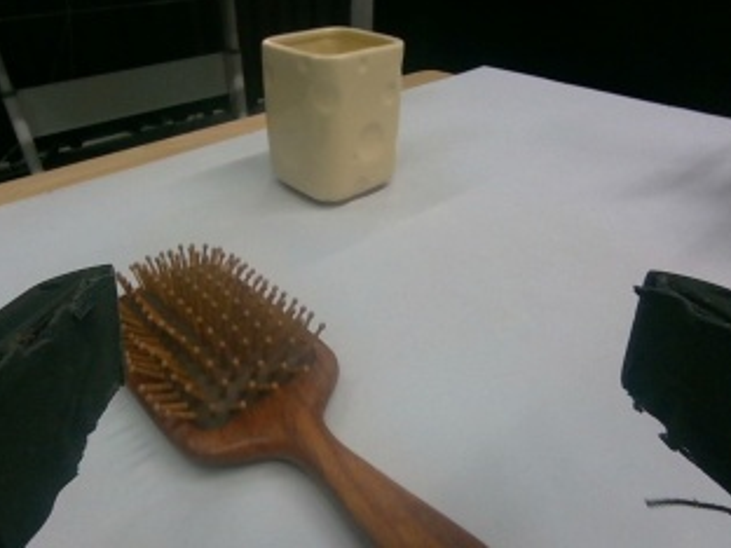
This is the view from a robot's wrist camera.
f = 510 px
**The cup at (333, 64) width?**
roughly 9.6 cm

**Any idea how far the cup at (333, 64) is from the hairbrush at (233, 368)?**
Roughly 21.0 cm in a straight line.

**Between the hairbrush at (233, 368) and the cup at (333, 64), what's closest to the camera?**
The hairbrush.

